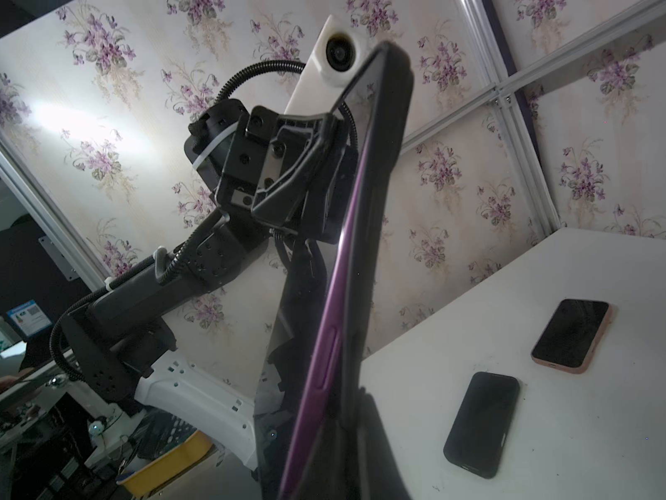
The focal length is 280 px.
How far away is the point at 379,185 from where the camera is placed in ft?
0.274

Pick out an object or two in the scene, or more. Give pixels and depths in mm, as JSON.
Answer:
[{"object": "black case", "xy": [388, 173], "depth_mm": 85}, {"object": "cased phone", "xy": [349, 259], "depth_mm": 82}, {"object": "bare black phone", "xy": [483, 424], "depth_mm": 405}]

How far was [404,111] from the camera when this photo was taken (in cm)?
8.8

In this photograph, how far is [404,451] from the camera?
448 millimetres

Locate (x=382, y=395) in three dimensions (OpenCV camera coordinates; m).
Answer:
(0.103, 0.279, 0.574)

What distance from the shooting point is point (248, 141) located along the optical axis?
0.211 m

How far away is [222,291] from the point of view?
70.3cm

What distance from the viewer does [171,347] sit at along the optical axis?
429 mm

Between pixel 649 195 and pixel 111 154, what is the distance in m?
1.111

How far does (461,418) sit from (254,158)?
1.499ft

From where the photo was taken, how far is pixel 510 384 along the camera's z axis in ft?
1.413

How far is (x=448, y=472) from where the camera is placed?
0.386 metres

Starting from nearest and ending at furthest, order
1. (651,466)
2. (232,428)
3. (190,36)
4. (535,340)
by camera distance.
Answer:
(651,466) → (232,428) → (535,340) → (190,36)

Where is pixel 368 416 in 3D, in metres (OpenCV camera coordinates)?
(0.010, 0.045, 0.081)

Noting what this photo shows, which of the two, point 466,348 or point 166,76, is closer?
point 466,348

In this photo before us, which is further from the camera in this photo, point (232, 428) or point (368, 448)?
point (232, 428)

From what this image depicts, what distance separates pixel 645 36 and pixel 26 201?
118.6 cm

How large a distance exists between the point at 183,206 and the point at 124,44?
1.044 feet
